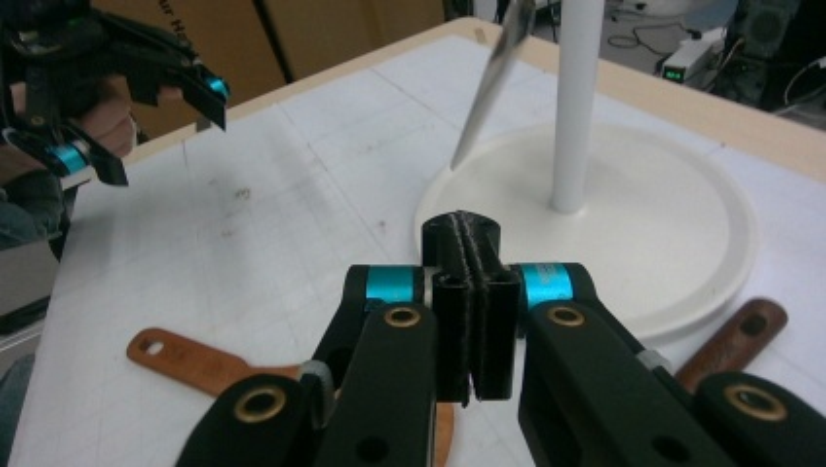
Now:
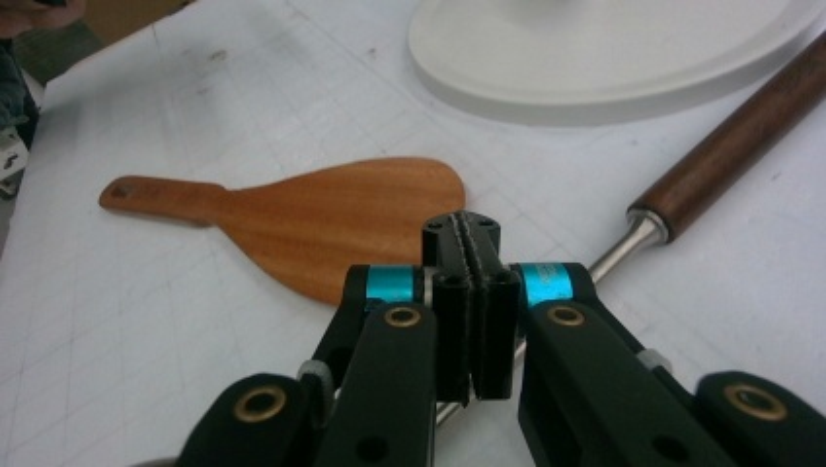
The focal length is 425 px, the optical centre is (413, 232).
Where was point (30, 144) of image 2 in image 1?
[60, 259]
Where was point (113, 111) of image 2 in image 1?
[142, 238]
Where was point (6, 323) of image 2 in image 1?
out of view
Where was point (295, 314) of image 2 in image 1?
out of view
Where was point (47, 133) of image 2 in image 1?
[77, 248]
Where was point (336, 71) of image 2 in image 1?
[349, 239]
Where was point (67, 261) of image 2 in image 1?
[91, 413]
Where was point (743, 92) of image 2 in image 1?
[684, 345]
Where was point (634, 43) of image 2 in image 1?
[601, 281]
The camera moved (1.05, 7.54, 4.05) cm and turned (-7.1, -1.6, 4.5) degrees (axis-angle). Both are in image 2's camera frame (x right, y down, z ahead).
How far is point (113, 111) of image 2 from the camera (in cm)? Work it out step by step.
Same point in image 1: (142, 238)
Lens distortion: small
Without the rotation = (142, 238) rotated by (7.1, 1.6, -4.5) degrees = (157, 206)
Disparity in y = 206 - 111 = 95 px
Pixels from centre = 206 - 232 = -26 px
Depth = (focal length · move down - pixels from centre · move ahead) / disparity = (425 · 7.54 - (-26) · 4.05) / 95 = (3204.5 - (-105.3)) / 95 = 3309.8 / 95 = 34.8 cm
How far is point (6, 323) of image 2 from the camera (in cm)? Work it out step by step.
Same point in image 1: out of view, so can't triangulate
Estimated depth ≈ 21.0 cm
